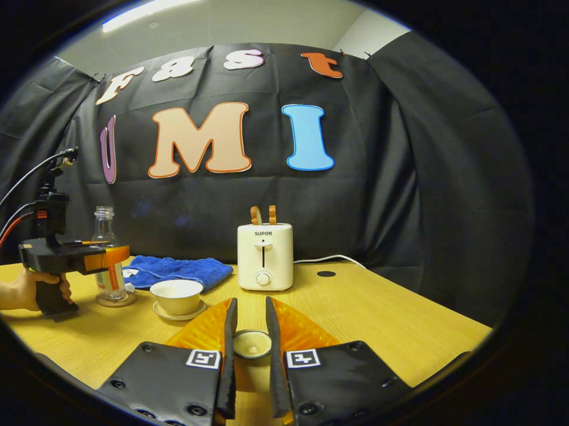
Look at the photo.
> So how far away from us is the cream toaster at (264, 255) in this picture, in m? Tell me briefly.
Seen from the camera, the cream toaster at (264, 255) lies at a depth of 0.395 m.
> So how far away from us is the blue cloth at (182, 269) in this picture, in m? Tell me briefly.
Seen from the camera, the blue cloth at (182, 269) lies at a depth of 0.433 m.
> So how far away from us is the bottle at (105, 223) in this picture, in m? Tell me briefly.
Seen from the camera, the bottle at (105, 223) lies at a depth of 0.231 m.
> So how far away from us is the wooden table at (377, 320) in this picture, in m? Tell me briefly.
Seen from the camera, the wooden table at (377, 320) lies at a depth of 0.237 m.
